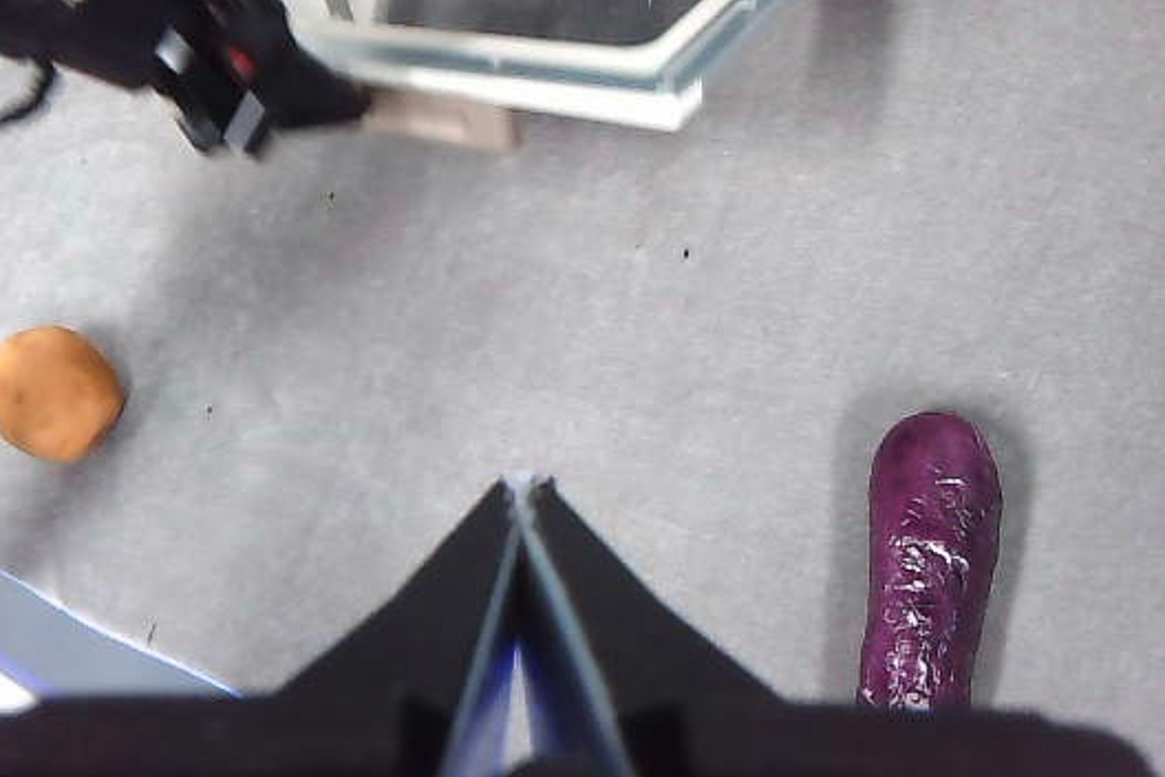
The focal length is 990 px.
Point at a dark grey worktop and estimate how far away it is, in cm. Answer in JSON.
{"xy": [535, 318], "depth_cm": 48.3}
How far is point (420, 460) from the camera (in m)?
0.484
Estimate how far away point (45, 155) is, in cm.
69.3
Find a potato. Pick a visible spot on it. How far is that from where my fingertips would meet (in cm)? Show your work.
Where the fingertips would meet: at (528, 504), depth ~ 13.4 cm
Potato: at (56, 394), depth ~ 53.7 cm
Forward = object depth - fingertip depth = 53.7 - 13.4 = 40.3 cm
Right of the fingertips ~ -25.4 cm
Down from the fingertips ~ 1.8 cm
Distance = sqrt(forward**2 + right**2 + down**2) = sqrt(40.3**2 + (-25.4)**2 + 1.8**2) = 47.7 cm
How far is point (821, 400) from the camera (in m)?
0.412
